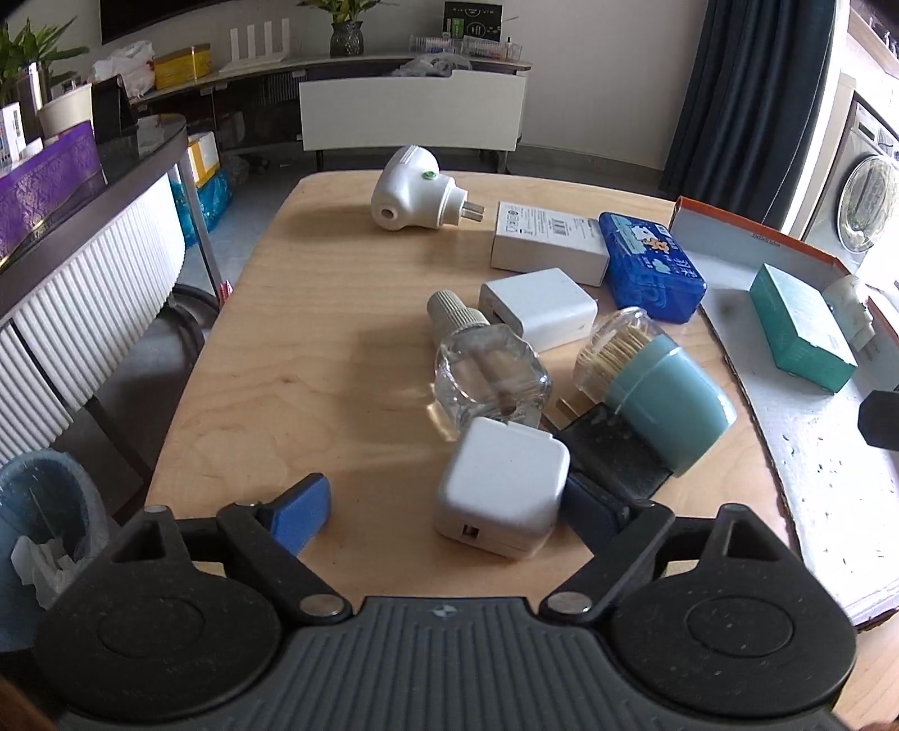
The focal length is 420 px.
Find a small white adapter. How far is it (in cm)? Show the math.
Position in the image: (507, 473)
Opposite edges: (483, 549), (522, 425)
Apparent size = √((522 − 483)² + (549 − 425)²) = 130 px
Physical size ≈ 4.6 cm
Distance = focal length × physical size ÷ apparent size = 420 × 4.6 ÷ 130 = 14.9 cm
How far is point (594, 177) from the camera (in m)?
1.450
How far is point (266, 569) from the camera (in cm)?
6.9
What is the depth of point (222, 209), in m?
1.068
